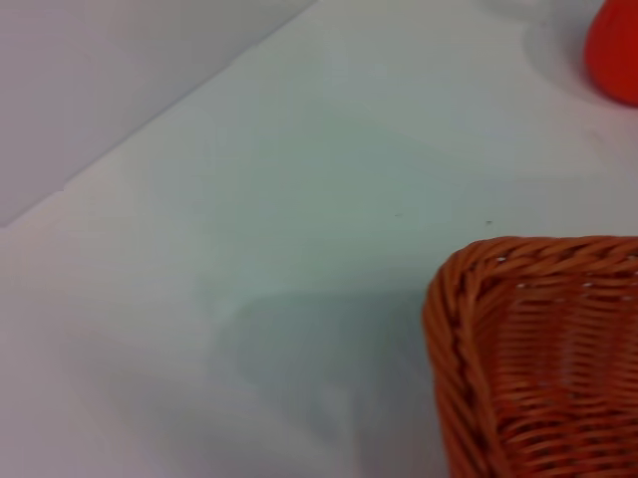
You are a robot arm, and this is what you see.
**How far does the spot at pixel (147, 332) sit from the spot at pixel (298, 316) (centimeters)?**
It's about 7.6 centimeters.

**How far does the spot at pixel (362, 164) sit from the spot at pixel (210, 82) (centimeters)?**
It's about 11.9 centimeters.

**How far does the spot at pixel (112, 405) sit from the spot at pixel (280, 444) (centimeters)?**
It's about 8.0 centimeters.

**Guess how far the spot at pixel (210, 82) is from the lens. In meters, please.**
It's roughly 0.406 meters from the lens.

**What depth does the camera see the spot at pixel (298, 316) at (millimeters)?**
Its depth is about 313 millimeters.

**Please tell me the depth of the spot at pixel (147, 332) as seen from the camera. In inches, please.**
Close to 12.0 inches.

